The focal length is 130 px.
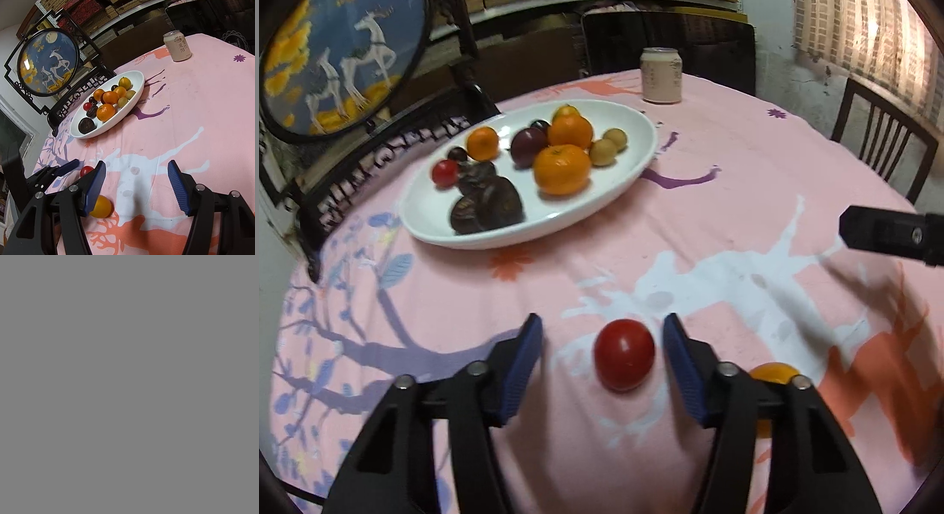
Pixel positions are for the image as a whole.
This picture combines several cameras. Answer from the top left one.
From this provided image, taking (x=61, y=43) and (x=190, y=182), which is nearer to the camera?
(x=190, y=182)

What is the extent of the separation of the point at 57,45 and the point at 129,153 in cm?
51.6

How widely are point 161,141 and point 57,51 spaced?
0.528 metres

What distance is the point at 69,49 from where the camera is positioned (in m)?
0.416

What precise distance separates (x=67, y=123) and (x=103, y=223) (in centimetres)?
44.1

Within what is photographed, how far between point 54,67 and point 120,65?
82.0 centimetres

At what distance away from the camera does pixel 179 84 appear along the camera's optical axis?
0.248 meters

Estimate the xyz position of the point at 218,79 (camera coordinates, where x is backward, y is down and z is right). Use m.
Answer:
(-0.188, -0.095, 0.173)

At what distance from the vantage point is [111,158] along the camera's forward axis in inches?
9.04

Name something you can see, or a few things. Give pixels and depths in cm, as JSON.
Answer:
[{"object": "orange", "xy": [101, 206], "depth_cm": 14.6}]

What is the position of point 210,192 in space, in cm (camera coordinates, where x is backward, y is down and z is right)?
(-6.3, 4.4, 5.5)

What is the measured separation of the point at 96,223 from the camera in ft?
0.506

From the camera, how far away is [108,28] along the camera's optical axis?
36.05 inches

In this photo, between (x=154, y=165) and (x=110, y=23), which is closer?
(x=154, y=165)

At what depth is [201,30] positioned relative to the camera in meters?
0.777

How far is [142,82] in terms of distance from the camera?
0.891ft

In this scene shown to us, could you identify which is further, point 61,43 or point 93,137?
point 61,43

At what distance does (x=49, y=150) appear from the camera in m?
0.476
